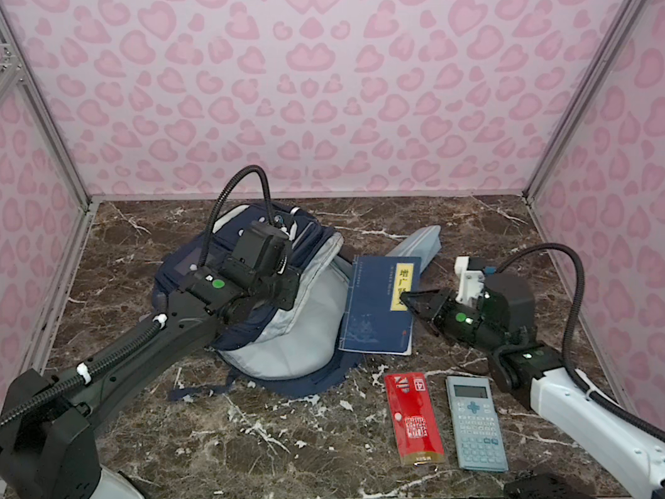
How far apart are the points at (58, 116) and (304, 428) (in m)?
0.865
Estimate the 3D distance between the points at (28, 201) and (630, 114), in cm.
126.6
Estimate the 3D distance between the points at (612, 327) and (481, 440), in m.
0.417
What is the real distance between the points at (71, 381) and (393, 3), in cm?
84.9
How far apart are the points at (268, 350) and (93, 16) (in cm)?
73.7
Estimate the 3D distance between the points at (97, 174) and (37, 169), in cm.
16.1
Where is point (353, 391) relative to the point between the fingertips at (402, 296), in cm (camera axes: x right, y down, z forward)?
-7.8, 18.9, 6.4
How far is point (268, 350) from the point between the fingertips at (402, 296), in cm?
28.4
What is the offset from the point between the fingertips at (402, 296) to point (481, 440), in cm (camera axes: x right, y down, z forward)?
13.5, 25.1, -1.1
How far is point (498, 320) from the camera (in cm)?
66.1
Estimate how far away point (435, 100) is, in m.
1.063
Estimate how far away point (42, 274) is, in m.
1.096
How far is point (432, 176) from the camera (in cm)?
123.0
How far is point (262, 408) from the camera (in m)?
0.879
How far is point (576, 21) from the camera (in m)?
0.923
